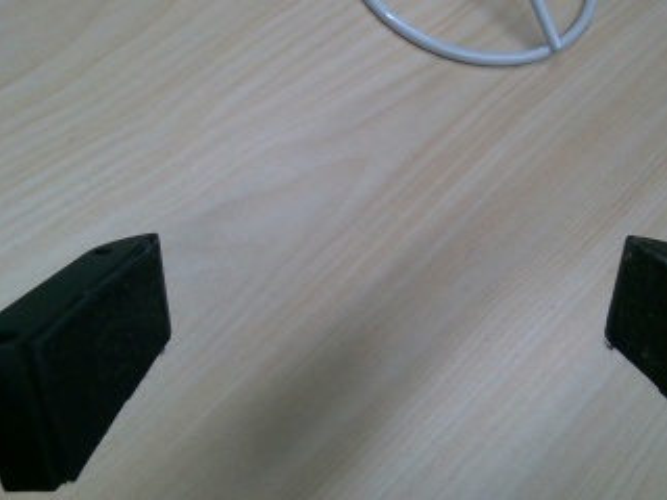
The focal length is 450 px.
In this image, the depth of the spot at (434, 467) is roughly 0.155 meters.
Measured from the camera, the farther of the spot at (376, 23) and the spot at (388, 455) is the spot at (376, 23).
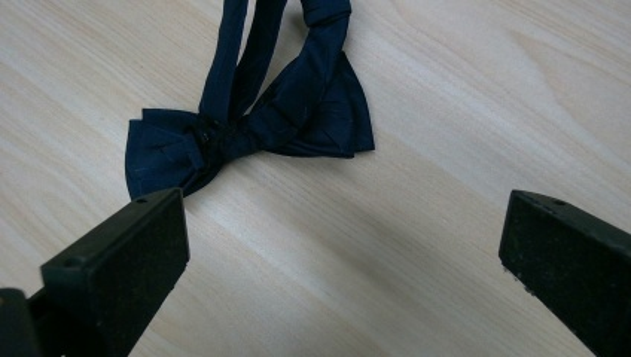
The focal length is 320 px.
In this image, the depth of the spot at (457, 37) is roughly 0.147 meters.
